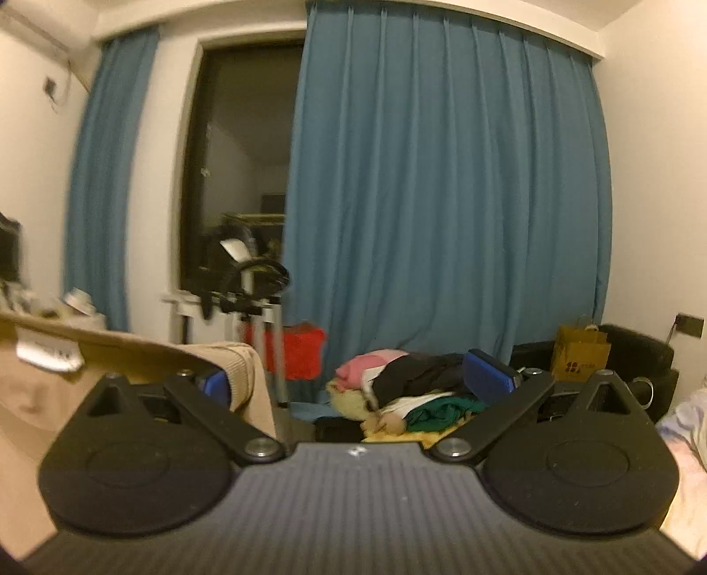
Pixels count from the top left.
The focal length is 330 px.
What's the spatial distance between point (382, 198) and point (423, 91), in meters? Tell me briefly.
roughly 0.6m

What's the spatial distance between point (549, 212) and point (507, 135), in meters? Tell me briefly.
roughly 0.4m

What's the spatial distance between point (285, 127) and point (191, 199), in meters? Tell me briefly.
roughly 0.6m

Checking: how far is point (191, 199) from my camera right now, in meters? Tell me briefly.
Around 1.6m.

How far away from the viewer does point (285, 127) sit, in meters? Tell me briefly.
Roughly 1.6m.

